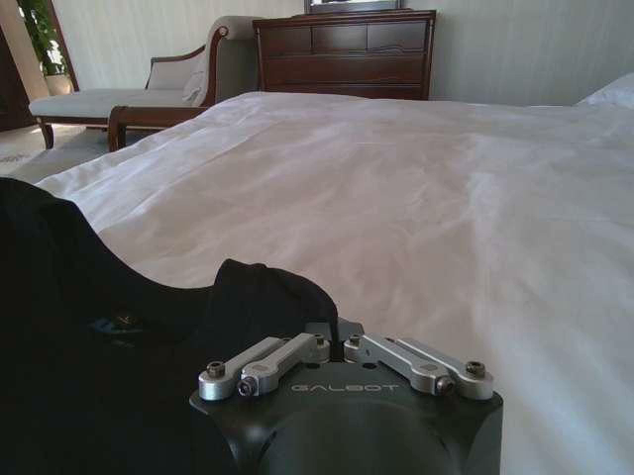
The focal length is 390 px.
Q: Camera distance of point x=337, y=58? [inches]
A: Maybe 97.0 in.
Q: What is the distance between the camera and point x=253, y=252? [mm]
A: Looks like 372 mm.
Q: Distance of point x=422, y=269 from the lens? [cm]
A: 33.5 cm.
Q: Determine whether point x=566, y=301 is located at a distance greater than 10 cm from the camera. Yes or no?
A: Yes.
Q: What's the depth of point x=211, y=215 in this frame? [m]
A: About 0.451 m from the camera.
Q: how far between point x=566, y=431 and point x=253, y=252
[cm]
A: ~27.0 cm
